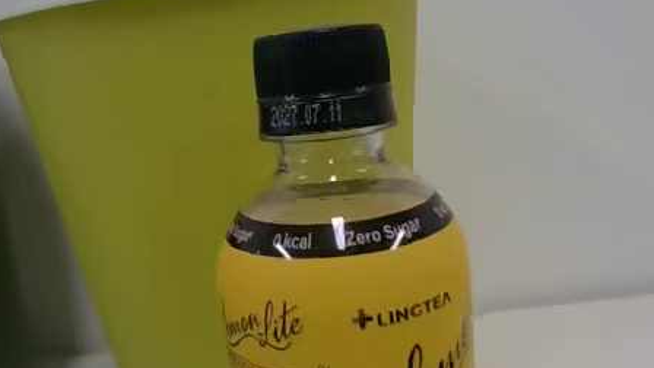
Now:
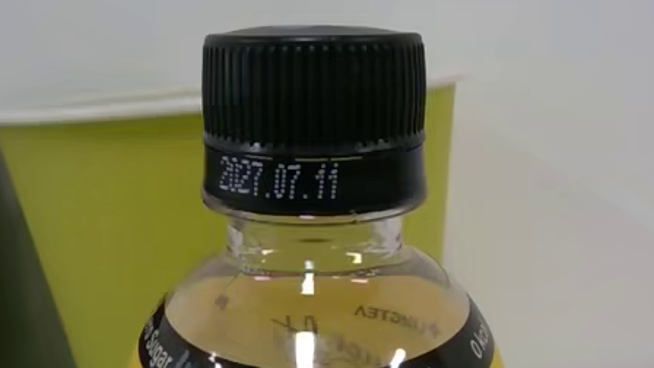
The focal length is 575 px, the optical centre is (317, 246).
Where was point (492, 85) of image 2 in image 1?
[450, 15]
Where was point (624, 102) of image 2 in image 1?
[568, 28]
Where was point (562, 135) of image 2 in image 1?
[515, 60]
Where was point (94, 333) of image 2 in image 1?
[104, 219]
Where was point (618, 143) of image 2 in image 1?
[565, 67]
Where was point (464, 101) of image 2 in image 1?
[426, 31]
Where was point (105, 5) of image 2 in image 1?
out of view
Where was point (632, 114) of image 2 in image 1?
[577, 39]
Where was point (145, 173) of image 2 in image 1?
[154, 48]
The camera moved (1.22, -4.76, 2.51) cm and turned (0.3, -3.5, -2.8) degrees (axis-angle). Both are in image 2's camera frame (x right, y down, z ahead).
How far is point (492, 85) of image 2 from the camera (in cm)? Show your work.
In image 1: (450, 15)
Lens distortion: small
Without the rotation = (450, 15) rotated by (-0.3, 3.5, 2.8) degrees = (499, 22)
Parallax in y = 22 - 85 = -63 px
Pixels from centre = 22 - 246 = -224 px
Depth = (focal length × move down - pixels from centre × move ahead) / parallax = (575 × (-4.76) - (-224) × 2.51) / (-63) = (-2737 - (-562.24)) / (-63) = -2174.76 / (-63) = 34.5 cm
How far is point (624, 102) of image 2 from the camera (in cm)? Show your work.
In image 1: (568, 28)
Lens distortion: small
Without the rotation = (568, 28) rotated by (-0.3, 3.5, 2.8) degrees = (621, 39)
Parallax in y = 39 - 102 = -63 px
Pixels from centre = 39 - 246 = -207 px
Depth = (focal length × move down - pixels from centre × move ahead) / parallax = (575 × (-4.76) - (-207) × 2.51) / (-63) = (-2737 - (-519.57)) / (-63) = -2217.43 / (-63) = 35.2 cm
